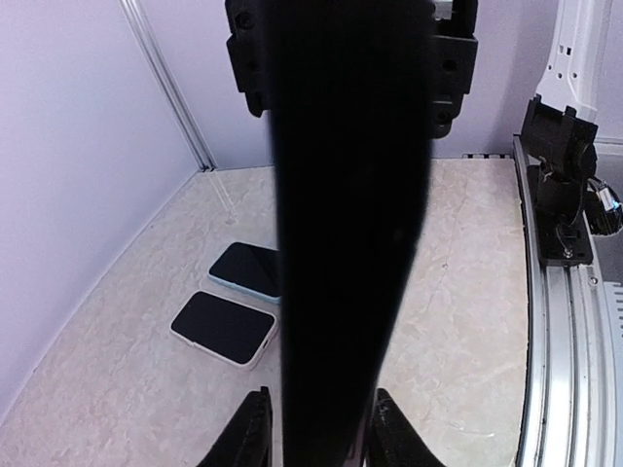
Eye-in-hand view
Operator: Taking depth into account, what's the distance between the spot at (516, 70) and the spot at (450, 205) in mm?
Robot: about 275 millimetres
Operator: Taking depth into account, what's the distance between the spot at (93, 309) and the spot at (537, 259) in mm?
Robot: about 691 millimetres
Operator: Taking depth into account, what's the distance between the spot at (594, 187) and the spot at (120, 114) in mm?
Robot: about 886 millimetres
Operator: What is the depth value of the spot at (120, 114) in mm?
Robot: about 639 millimetres
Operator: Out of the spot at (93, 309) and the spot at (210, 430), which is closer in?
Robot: the spot at (210, 430)
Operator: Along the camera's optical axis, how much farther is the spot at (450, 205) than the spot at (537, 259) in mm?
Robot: about 117 millimetres
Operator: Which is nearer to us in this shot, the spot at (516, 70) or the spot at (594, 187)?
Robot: the spot at (594, 187)
